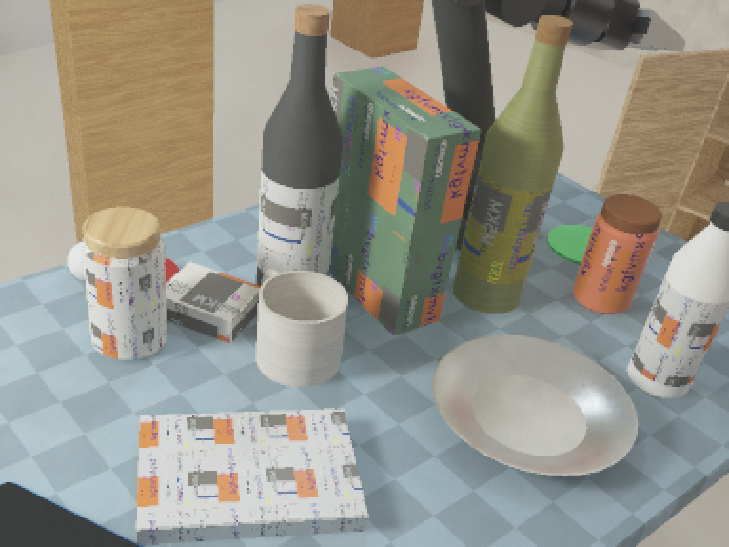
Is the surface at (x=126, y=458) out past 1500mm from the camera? No
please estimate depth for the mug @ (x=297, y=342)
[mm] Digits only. 761
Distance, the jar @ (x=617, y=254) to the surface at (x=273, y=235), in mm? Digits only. 361
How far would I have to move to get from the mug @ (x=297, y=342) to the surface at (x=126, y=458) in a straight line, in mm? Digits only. 181
